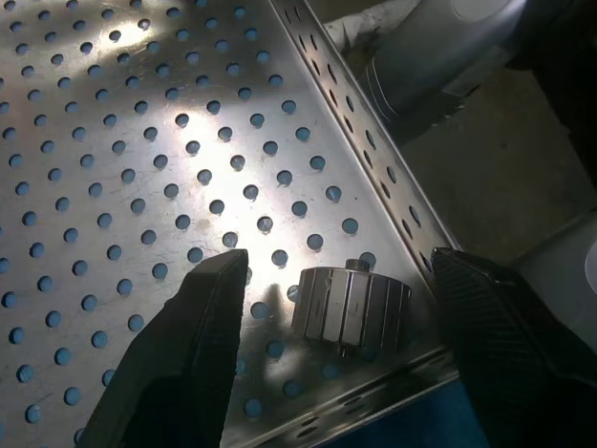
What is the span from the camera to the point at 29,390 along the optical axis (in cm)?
15.0

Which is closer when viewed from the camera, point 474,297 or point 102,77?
point 474,297

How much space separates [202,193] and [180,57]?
7.9 centimetres

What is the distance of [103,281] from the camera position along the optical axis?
0.161 m

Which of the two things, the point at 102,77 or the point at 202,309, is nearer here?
the point at 202,309

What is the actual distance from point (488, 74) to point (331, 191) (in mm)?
267

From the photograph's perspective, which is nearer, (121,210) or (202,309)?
(202,309)

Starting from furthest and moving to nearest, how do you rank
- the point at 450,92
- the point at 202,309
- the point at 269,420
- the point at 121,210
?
the point at 450,92 → the point at 121,210 → the point at 269,420 → the point at 202,309

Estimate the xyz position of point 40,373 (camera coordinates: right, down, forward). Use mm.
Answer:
(-106, 62, 152)

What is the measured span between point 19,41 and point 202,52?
0.105m

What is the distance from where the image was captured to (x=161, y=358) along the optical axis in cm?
6.2

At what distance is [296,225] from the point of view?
161 millimetres

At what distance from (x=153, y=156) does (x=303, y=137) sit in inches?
2.80

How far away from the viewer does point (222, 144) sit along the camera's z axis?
0.578 ft

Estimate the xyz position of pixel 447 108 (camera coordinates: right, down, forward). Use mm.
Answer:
(154, -120, 389)

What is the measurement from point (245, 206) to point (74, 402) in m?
0.104

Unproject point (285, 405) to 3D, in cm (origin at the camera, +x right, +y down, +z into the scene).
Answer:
(-0.5, 6.8, 13.8)

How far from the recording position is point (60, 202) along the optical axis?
0.177 metres

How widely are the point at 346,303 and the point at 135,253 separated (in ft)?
0.319

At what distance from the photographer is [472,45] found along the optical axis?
0.996 ft

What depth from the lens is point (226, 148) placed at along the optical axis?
17.5 centimetres

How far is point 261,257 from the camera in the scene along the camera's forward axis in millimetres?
157

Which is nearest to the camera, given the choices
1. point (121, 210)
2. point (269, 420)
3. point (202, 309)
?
point (202, 309)
